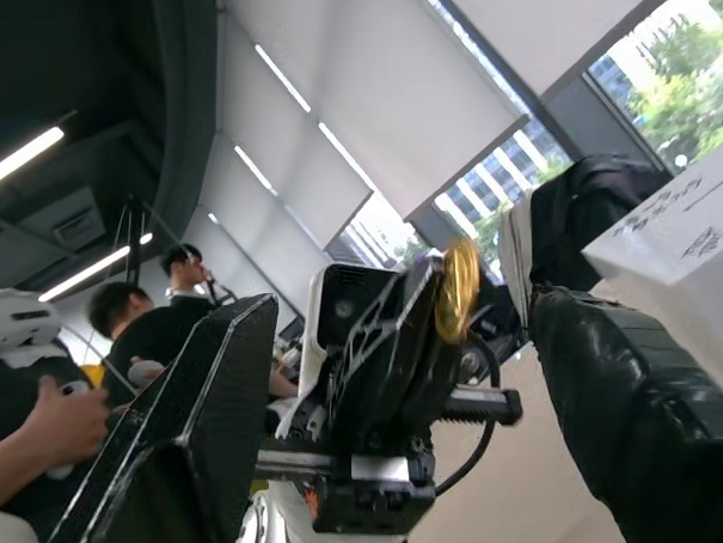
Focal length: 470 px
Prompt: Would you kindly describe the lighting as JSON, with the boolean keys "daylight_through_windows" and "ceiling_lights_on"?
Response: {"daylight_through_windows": true, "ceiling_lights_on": true}

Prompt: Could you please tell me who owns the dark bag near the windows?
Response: The photo can't tell us that.

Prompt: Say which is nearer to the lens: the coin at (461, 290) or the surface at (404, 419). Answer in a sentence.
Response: Pretty sure it's the coin at (461, 290).

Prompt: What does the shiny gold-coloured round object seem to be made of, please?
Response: Possibly metal or shiny foil.

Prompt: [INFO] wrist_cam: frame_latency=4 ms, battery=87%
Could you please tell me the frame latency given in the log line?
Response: 4 ms

